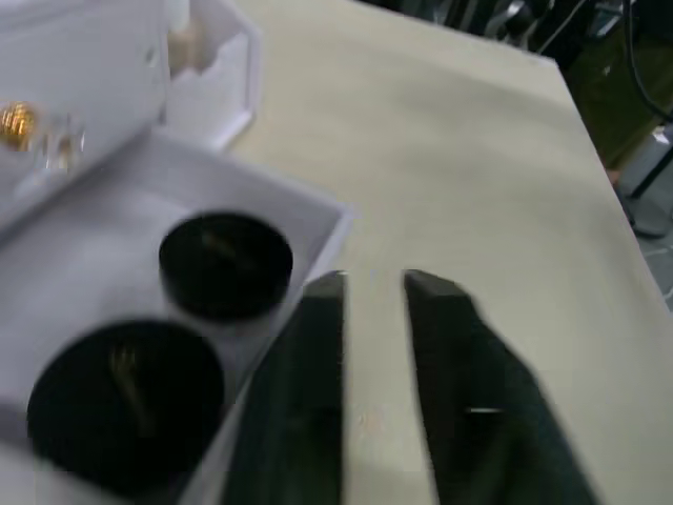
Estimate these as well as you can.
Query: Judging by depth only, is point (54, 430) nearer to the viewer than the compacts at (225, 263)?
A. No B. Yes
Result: B. Yes
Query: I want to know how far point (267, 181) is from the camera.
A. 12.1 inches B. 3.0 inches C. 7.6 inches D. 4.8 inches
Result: C. 7.6 inches
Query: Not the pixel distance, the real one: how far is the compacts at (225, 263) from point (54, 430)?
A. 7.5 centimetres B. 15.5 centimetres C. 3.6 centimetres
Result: A. 7.5 centimetres
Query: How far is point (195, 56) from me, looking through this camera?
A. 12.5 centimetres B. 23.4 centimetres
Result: B. 23.4 centimetres
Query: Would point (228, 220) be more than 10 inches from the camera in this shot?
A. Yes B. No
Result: B. No
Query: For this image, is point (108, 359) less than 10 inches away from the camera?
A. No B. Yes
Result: B. Yes
